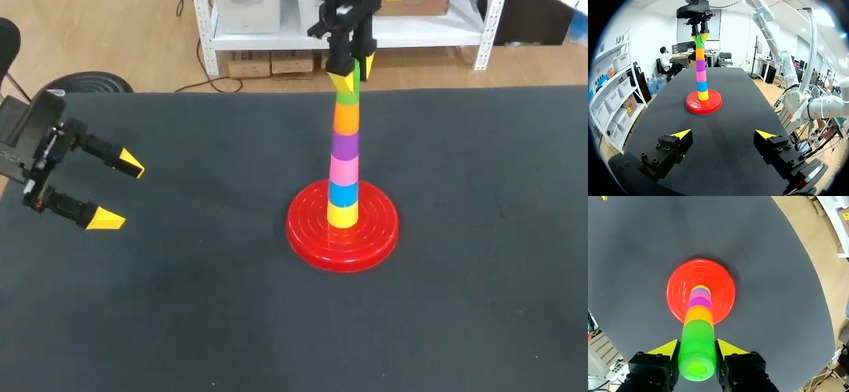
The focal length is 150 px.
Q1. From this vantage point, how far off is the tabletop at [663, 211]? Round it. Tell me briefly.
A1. The z-distance from the camera to the tabletop at [663, 211] is 32 centimetres.

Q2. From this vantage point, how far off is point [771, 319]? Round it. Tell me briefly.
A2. The z-distance from the camera to point [771, 319] is 40 centimetres.

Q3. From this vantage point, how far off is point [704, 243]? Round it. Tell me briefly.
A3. The z-distance from the camera to point [704, 243] is 35 centimetres.

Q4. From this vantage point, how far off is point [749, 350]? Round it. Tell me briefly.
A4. The z-distance from the camera to point [749, 350] is 41 centimetres.

